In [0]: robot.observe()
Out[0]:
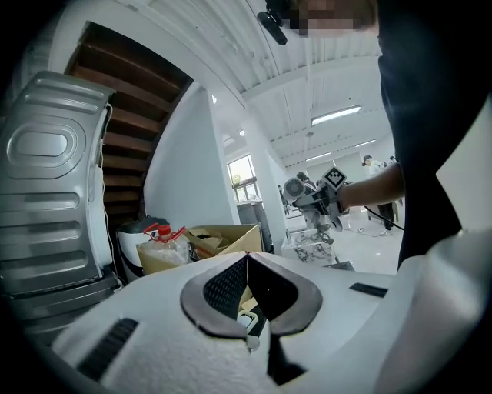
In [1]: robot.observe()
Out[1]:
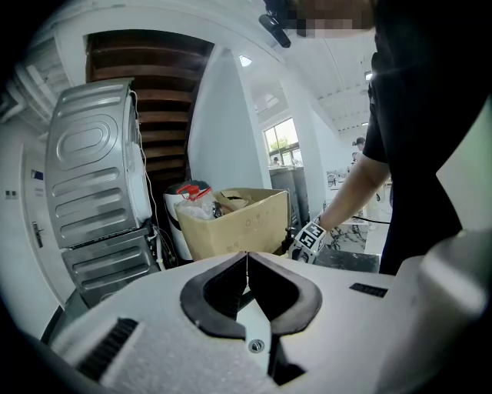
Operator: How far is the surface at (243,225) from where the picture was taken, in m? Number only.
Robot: 0.46
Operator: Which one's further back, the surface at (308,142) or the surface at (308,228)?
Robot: surface at (308,142)
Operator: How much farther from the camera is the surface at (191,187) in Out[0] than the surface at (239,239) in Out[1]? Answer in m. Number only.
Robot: 0.63
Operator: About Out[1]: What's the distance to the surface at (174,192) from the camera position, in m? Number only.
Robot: 1.10
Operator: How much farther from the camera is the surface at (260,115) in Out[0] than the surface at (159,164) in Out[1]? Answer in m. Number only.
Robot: 0.47
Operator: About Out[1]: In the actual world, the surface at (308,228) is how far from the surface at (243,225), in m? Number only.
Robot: 0.25
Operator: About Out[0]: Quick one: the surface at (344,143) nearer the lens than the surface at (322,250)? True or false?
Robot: false
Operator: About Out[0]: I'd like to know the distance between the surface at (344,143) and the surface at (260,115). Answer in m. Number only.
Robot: 4.10
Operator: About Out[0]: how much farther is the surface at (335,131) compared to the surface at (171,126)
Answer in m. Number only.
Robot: 1.79
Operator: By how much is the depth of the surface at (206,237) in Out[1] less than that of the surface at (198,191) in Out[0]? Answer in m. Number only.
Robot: 0.65
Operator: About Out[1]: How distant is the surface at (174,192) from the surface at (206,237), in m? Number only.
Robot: 0.95
